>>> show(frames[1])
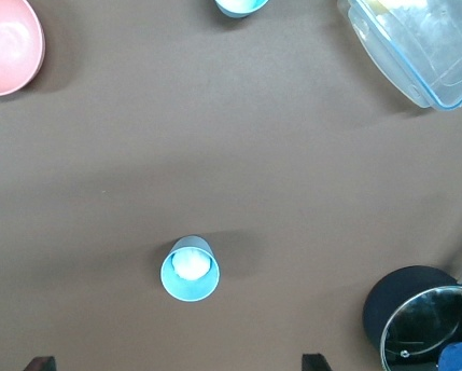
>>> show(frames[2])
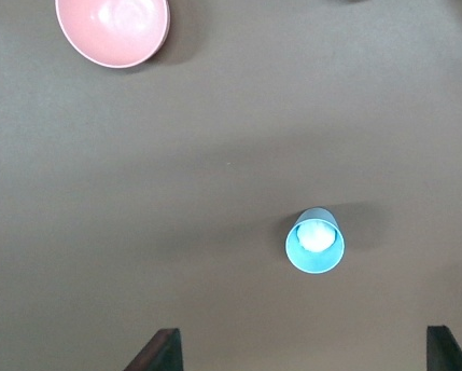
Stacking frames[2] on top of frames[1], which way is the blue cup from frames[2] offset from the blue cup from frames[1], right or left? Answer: right
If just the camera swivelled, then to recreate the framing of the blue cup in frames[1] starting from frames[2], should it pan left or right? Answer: right
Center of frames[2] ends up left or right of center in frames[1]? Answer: left
